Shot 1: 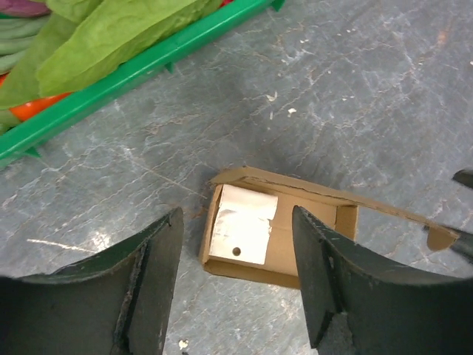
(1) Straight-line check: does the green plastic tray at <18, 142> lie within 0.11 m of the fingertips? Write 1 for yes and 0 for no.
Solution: 0
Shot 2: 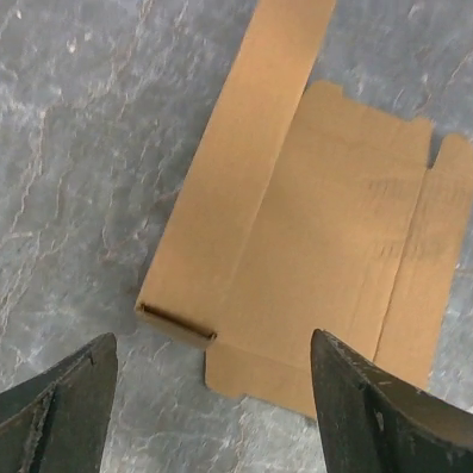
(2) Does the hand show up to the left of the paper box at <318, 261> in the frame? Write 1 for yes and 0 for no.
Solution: 1
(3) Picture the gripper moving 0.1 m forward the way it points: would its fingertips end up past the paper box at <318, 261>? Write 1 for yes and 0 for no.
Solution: 1
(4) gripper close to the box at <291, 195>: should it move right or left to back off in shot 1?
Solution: Left
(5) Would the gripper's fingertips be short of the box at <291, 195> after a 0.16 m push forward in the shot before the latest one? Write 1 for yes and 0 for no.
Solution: 0
